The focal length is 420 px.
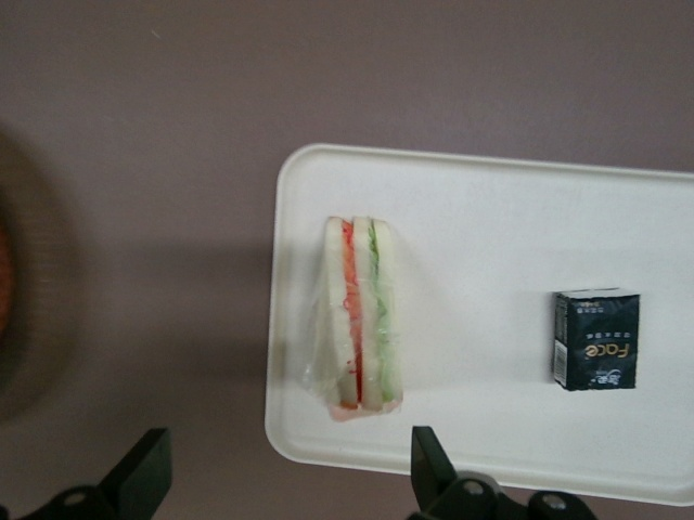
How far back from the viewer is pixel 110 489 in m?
0.107

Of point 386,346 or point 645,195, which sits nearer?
point 386,346

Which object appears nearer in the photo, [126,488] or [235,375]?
[126,488]

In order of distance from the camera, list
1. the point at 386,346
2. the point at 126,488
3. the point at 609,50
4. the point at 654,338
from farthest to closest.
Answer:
the point at 654,338 → the point at 609,50 → the point at 386,346 → the point at 126,488

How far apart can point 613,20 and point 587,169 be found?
0.105 metres

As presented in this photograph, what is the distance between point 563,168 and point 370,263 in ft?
0.534

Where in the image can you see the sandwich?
(358, 314)

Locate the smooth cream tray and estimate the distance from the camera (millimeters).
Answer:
[488,195], 324 millimeters

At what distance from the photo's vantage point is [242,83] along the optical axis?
0.327 m

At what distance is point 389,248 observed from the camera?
33.4 centimetres

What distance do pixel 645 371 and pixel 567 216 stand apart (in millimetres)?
141

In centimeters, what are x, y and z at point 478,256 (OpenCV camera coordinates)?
(10.1, -0.7, 33.1)

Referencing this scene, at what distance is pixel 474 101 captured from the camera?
0.315 m

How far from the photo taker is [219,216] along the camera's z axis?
1.129 feet

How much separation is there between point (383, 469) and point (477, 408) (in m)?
0.097

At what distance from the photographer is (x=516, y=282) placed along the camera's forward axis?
33.2cm

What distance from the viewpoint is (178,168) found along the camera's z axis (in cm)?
34.1

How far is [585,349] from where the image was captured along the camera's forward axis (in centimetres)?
30.7

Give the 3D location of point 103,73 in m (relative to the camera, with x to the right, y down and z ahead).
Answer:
(-0.197, -0.154, 0.335)
